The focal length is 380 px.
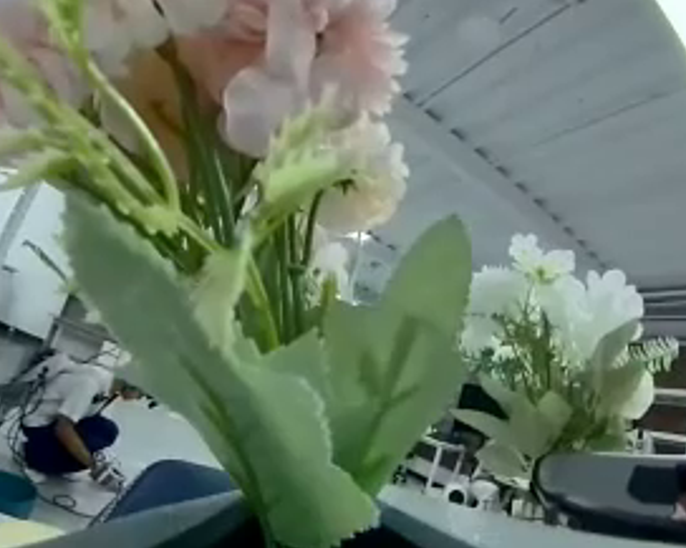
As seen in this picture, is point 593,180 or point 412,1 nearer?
point 412,1

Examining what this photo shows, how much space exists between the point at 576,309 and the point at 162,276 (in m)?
0.279

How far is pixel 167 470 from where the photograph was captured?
1.740ft

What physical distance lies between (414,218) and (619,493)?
3.780 meters

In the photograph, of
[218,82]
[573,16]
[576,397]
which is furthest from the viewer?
[573,16]

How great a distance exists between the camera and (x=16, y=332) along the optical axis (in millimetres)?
3429

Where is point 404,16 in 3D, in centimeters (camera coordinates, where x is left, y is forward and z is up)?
(-35.0, 187.0, 139.5)

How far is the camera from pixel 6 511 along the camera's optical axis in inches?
34.54

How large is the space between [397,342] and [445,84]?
99.76 inches

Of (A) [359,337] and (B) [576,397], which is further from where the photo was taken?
(B) [576,397]

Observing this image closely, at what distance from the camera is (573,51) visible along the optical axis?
171.5cm

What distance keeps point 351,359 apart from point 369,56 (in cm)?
8.1

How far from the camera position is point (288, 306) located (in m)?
0.103

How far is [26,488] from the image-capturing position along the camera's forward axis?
1035 mm

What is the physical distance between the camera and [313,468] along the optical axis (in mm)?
74

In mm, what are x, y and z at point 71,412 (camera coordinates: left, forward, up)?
(1365, 1574, -692)

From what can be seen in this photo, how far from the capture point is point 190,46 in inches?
3.47

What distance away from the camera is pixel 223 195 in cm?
9.4

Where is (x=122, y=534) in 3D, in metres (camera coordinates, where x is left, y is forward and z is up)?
(0.048, 0.065, -0.058)

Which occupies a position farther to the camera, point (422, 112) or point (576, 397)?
point (422, 112)

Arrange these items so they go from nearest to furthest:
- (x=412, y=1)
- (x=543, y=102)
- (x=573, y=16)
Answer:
(x=573, y=16)
(x=412, y=1)
(x=543, y=102)

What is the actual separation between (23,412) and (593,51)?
3.514 meters

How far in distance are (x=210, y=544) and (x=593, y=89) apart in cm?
255.2
